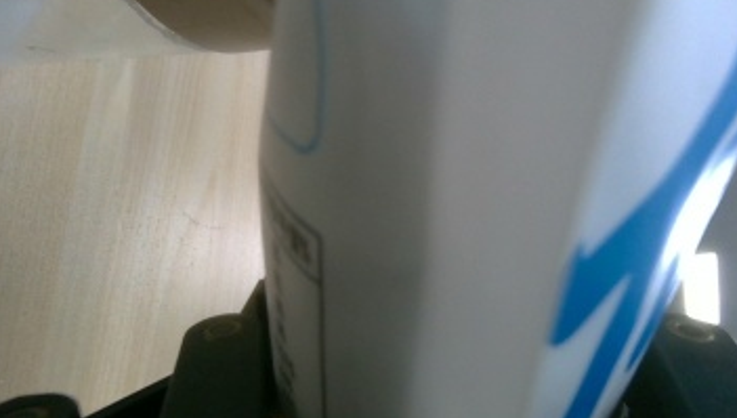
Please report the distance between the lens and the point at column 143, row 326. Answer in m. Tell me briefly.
Maybe 0.173 m.
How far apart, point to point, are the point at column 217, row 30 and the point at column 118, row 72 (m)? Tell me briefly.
Roughly 0.108 m.
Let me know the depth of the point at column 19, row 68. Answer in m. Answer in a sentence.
The depth is 0.126 m.
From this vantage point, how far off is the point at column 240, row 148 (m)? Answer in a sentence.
I'd estimate 0.234 m.
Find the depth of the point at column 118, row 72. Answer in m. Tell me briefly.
Maybe 0.157 m.
